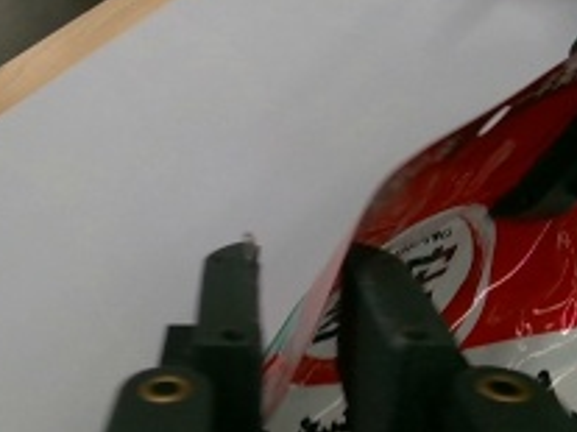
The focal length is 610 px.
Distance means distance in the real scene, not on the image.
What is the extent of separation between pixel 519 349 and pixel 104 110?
0.296m

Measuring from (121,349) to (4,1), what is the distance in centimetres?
189.4

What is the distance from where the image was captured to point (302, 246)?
0.977 feet

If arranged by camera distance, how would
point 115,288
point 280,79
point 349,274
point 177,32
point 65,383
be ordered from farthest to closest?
1. point 177,32
2. point 280,79
3. point 115,288
4. point 65,383
5. point 349,274

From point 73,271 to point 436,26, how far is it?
0.278 m

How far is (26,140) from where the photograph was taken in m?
0.375

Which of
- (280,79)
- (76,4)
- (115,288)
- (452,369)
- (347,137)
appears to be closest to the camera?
(452,369)

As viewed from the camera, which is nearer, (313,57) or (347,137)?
(347,137)

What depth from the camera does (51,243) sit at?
1.030 feet

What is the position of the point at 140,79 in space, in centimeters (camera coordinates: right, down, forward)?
(-10.0, -9.1, 40.7)

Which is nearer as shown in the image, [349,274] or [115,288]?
[349,274]

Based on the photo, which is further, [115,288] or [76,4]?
[76,4]

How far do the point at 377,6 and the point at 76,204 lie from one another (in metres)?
0.248

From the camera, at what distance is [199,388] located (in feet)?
0.235

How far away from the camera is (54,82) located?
1.361ft

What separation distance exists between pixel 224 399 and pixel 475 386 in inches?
1.24

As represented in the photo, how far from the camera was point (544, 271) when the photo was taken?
0.187 metres

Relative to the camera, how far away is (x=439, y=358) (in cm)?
7.8

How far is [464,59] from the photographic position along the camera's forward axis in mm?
385

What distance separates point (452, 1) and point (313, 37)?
3.87 inches

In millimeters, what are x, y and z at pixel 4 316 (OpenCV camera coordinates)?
(-140, 49, 285)

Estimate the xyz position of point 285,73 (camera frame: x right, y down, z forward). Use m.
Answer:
(-0.003, -0.090, 0.393)

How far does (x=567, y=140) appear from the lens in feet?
0.545
